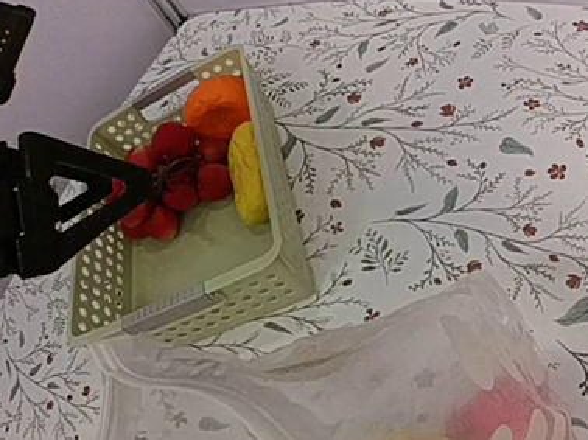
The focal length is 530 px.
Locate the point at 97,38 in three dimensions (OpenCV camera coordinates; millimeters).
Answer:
(-309, -288, 763)

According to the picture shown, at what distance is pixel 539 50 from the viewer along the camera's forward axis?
47.4 cm

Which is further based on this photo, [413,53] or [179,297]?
[413,53]

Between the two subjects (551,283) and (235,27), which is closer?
(551,283)

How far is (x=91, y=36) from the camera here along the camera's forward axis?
0.755 meters

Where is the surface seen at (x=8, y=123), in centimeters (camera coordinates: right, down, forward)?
(-40.3, -14.0, 67.0)

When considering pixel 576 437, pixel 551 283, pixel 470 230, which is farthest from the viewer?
pixel 470 230

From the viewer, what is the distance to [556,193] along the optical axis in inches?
15.30

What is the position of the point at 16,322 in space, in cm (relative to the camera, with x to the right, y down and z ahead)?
(-35.2, 12.5, 60.0)

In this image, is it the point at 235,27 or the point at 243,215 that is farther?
the point at 235,27

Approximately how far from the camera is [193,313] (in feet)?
1.332

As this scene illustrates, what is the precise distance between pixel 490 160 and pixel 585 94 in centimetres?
11.7

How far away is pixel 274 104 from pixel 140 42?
37.3 centimetres

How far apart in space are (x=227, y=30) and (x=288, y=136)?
0.281 metres

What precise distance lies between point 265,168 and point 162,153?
128 millimetres

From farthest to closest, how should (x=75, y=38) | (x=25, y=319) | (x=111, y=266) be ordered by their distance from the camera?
1. (x=75, y=38)
2. (x=25, y=319)
3. (x=111, y=266)

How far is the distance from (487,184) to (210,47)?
47.5cm

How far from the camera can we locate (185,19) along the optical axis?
2.841ft

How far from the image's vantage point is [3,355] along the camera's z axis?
1.900 ft

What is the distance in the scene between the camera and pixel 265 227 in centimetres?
49.3

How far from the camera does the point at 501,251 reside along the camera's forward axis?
38.4 centimetres

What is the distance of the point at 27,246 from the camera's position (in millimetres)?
223

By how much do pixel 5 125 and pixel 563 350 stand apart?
2.367 ft
